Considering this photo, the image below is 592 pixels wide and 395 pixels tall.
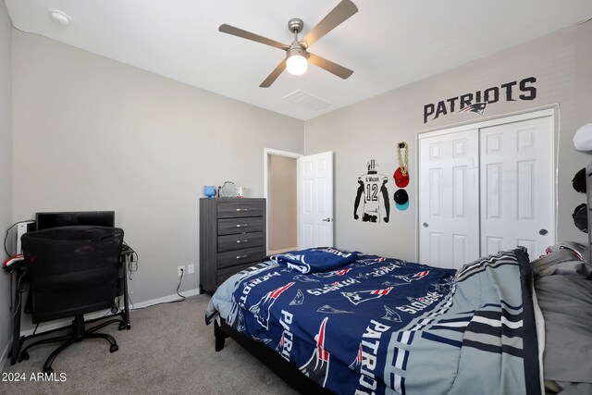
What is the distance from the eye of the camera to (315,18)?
2125 millimetres

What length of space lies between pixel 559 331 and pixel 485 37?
264 centimetres

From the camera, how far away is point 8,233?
213 centimetres

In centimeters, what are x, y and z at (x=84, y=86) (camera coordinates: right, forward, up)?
(-215, 260, 113)

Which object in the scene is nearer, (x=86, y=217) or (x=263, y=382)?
(x=263, y=382)

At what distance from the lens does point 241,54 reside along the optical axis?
266cm

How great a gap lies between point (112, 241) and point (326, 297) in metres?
1.70

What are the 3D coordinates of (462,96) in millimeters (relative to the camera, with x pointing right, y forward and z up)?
(1890, 2896, 1142)

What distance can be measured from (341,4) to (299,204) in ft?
11.3

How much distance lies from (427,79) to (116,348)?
4.21 metres

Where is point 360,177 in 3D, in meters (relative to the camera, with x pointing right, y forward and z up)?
(0.98, 3.88, 0.31)

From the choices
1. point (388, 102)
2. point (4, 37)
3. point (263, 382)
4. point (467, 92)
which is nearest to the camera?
point (263, 382)

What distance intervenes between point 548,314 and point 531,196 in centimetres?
204

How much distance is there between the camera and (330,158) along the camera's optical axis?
416 cm

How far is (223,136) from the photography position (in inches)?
145

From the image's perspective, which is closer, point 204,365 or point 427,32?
point 204,365

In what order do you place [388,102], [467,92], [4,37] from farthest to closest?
[388,102] → [467,92] → [4,37]

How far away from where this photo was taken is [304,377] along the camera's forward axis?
136cm

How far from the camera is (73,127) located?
2.54 metres

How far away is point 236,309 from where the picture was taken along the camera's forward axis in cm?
179

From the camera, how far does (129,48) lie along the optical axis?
2.57 m

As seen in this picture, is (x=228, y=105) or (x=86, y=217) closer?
(x=86, y=217)

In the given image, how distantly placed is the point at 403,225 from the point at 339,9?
2622 millimetres
